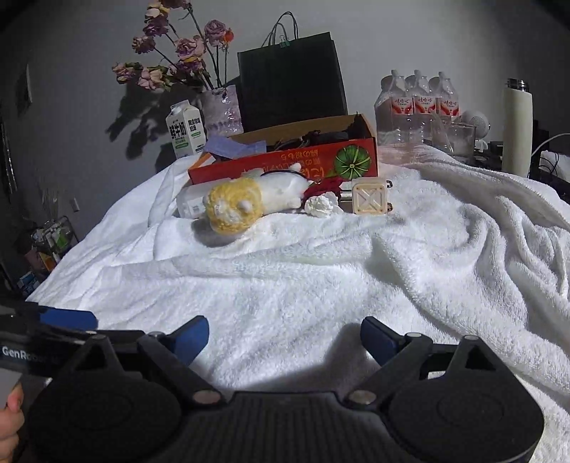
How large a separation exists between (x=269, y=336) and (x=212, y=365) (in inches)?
1.72

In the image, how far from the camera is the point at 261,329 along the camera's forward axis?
0.183 m

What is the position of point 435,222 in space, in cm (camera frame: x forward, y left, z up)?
(24.9, -15.9, 3.6)

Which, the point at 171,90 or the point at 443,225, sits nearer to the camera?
the point at 443,225

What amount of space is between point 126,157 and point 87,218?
25.44 inches

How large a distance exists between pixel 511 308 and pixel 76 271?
55.1 centimetres

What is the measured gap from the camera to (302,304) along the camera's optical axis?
198 mm

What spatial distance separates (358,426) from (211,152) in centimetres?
56.2

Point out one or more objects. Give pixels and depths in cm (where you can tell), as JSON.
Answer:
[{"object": "lilac cloth", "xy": [233, 147], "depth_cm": 56.5}, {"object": "black paper bag", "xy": [290, 89], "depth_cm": 54.7}, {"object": "open red cardboard box", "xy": [285, 165]}, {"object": "cream flask", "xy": [516, 128]}, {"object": "milk carton", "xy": [185, 129], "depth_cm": 61.4}]

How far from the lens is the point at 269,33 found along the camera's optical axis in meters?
0.544

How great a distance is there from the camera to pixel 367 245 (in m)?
0.209

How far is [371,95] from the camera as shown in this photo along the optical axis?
58.2 cm

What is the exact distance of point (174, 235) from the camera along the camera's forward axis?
1.062ft

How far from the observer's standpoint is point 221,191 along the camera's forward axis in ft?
0.846

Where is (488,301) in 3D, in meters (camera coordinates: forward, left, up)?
(0.162, -0.159, -0.036)

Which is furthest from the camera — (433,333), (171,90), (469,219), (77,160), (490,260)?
(77,160)

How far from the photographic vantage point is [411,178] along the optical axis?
0.346 m

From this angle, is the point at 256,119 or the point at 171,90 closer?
the point at 256,119
